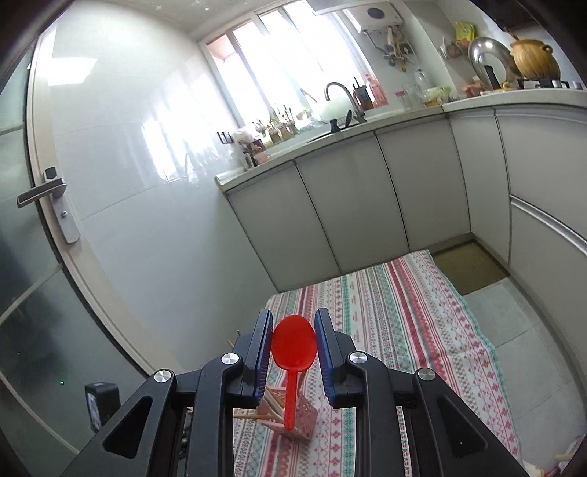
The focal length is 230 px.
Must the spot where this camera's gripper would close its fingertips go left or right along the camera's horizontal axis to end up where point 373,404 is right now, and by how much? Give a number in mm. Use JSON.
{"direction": "right", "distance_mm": 23}

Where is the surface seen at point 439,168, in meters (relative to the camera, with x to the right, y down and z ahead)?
(0.713, -0.441, 0.885)

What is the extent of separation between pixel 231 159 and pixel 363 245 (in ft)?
3.147

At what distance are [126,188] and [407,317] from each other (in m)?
0.907

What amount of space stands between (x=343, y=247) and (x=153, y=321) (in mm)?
949

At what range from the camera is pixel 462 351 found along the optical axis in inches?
13.26

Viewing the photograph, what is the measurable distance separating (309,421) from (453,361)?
0.999 ft

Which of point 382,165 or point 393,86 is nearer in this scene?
point 382,165

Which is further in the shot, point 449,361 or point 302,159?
point 302,159

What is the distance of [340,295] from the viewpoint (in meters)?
0.698

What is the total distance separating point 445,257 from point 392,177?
0.546 metres

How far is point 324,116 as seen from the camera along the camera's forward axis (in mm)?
1189

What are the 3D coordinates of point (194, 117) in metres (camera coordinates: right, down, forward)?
(-0.564, -0.791, 1.007)

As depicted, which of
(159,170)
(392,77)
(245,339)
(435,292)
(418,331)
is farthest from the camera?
(392,77)

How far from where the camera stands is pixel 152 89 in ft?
2.266

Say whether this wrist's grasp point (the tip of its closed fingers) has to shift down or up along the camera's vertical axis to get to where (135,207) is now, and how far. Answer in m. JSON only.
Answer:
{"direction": "up", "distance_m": 0.200}

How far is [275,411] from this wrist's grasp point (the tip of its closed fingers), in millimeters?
308

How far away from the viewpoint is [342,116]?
117.1 cm

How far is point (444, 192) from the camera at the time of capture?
93.5 centimetres

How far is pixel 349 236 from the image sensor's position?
1.141m

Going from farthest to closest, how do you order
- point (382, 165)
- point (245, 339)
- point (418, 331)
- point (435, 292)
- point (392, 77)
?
1. point (392, 77)
2. point (382, 165)
3. point (435, 292)
4. point (418, 331)
5. point (245, 339)

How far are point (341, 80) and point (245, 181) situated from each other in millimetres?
1117

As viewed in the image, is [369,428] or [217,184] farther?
[217,184]

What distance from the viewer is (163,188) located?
0.727 metres

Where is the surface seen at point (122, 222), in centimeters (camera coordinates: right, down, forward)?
(-51.8, -10.8, 52.8)

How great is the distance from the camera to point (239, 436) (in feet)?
1.234

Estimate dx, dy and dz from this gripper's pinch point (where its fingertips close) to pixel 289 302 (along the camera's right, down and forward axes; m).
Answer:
(-0.021, 0.120, 0.650)
